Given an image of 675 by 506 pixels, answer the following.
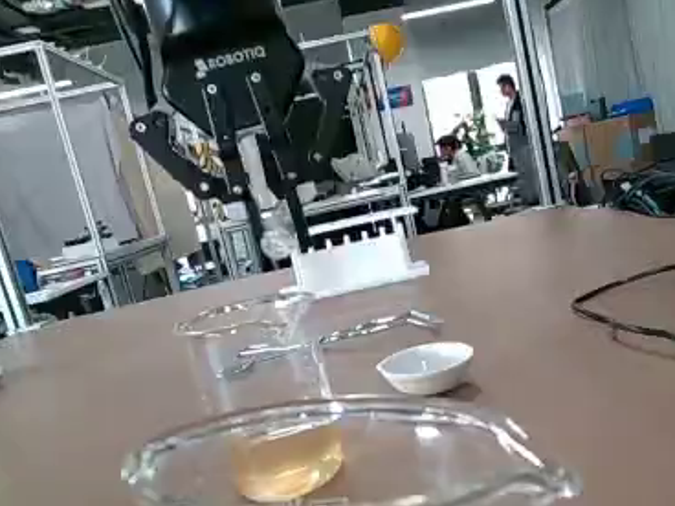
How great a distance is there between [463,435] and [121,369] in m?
0.682

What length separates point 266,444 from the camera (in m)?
0.351

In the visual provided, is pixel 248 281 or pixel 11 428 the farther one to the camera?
pixel 248 281

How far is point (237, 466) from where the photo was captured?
34.5 cm

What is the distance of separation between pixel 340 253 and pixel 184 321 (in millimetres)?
273

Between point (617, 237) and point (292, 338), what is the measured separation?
0.710 metres

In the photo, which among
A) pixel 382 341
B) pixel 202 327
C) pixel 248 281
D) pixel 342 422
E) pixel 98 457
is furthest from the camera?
pixel 248 281

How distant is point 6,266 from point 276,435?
1.330 meters

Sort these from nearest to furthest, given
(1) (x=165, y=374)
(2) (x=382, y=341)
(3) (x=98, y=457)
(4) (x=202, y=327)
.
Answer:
(4) (x=202, y=327) → (3) (x=98, y=457) → (2) (x=382, y=341) → (1) (x=165, y=374)

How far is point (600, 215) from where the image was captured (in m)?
1.202

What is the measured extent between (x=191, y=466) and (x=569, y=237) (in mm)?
855

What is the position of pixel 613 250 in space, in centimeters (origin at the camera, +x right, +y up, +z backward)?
(34.7, 0.4, -86.9)

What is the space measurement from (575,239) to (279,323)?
2.451ft

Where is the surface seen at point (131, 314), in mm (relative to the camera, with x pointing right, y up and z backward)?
(-378, -117, -1350)

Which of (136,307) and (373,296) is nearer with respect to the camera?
(373,296)

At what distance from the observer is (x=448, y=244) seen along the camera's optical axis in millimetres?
1270

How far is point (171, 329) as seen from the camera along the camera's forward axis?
1059 mm

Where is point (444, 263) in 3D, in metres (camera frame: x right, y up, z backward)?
(0.162, -0.016, -1.063)

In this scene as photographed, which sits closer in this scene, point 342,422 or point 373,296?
point 342,422

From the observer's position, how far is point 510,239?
1172 mm

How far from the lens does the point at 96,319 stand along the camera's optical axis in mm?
1410

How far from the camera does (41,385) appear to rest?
85.9cm

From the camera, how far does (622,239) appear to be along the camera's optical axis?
0.929 m
